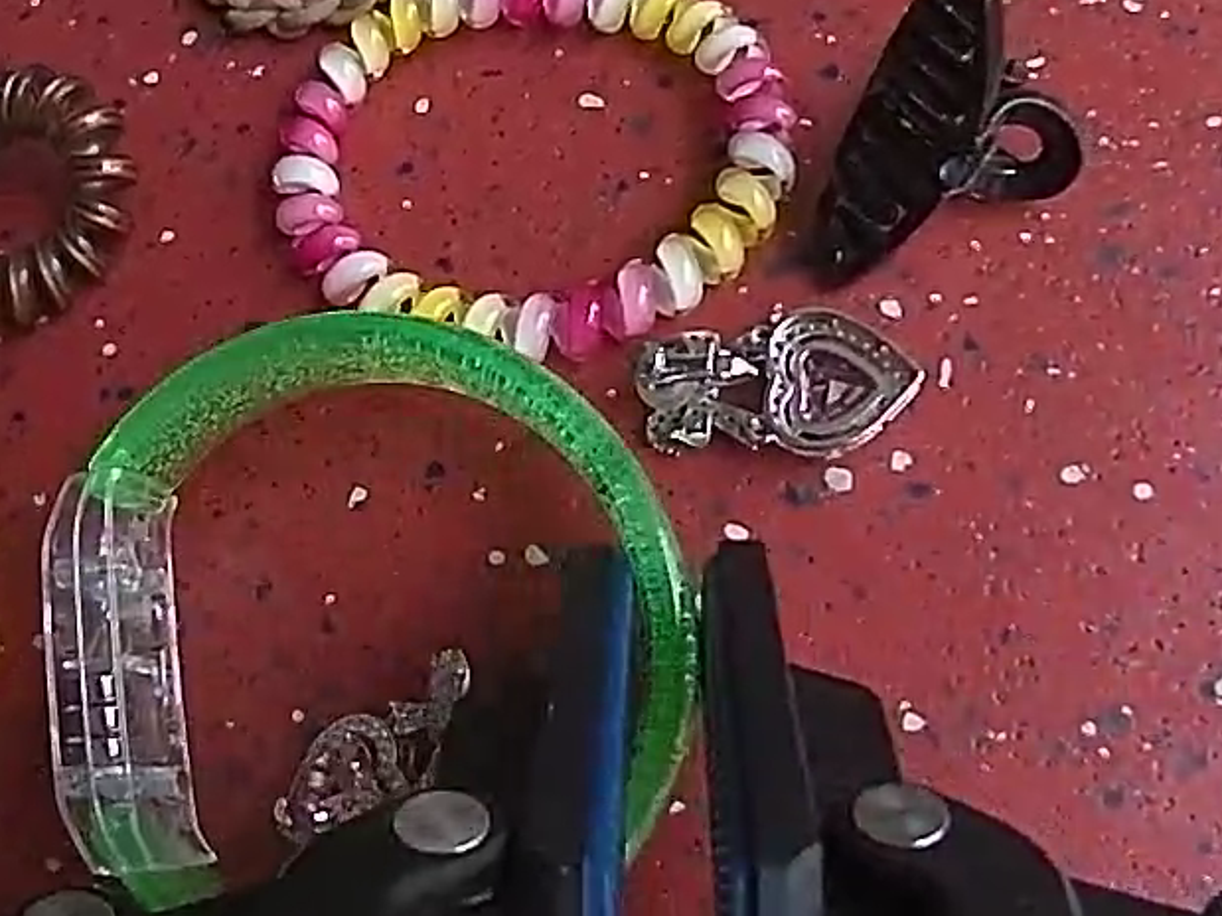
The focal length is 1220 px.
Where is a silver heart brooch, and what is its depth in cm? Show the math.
Position in the image: (788, 385)
Endpoints: (634, 384), (920, 384)
Size in the image = 920 - 634 = 286 px
Actual size ≈ 3.4 cm
Depth = focal length · actual size / size in the image = 1220 · 3.4 / 286 = 14.5 cm
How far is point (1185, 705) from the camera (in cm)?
12.5
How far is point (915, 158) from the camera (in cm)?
14.2
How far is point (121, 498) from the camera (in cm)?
13.6
